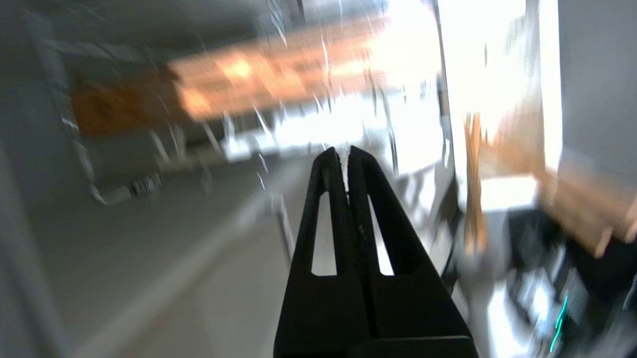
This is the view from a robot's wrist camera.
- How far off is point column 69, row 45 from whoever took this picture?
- It's 42.3 cm away.
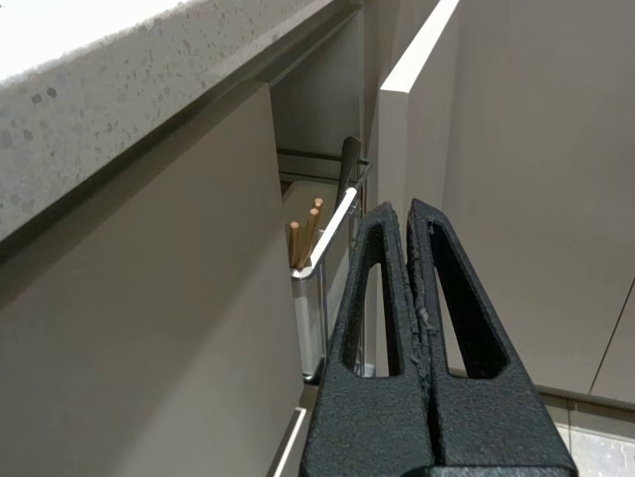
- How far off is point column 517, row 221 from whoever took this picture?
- It's 76.1 cm away.
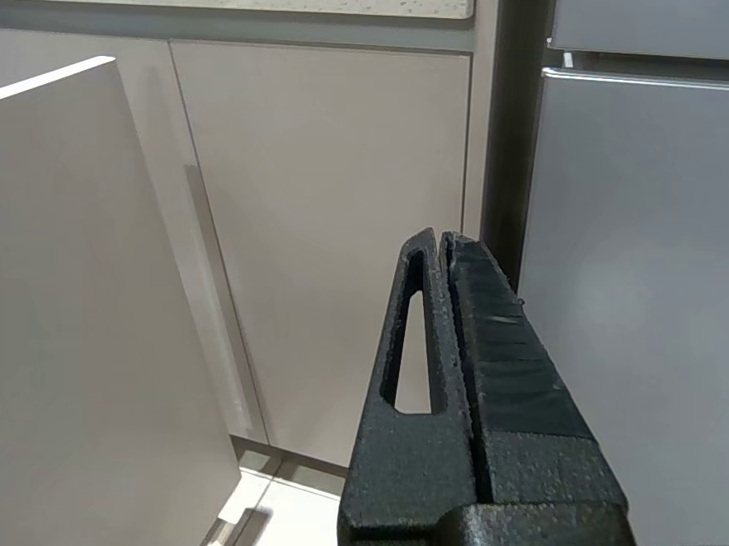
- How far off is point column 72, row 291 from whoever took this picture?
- It's 51.6 cm away.
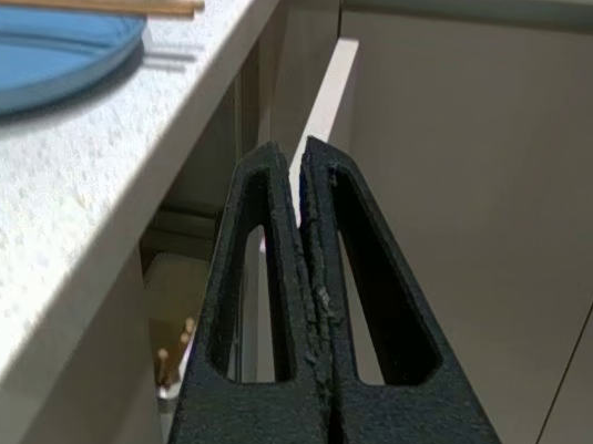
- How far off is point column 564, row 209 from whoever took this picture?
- It's 81.3 cm away.
